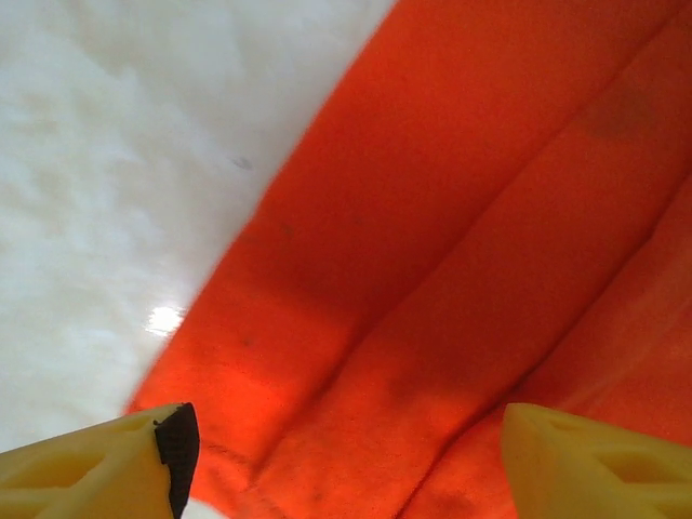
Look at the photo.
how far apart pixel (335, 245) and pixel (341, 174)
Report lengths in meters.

My estimate is 0.021 meters.

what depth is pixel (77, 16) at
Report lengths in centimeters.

Roughly 13.0 centimeters.

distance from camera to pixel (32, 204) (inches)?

5.5 inches or so.

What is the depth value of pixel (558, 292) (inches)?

Roughly 4.7 inches from the viewpoint.

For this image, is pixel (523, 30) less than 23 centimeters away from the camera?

yes

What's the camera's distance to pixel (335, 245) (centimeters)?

Its depth is about 13.0 centimeters.

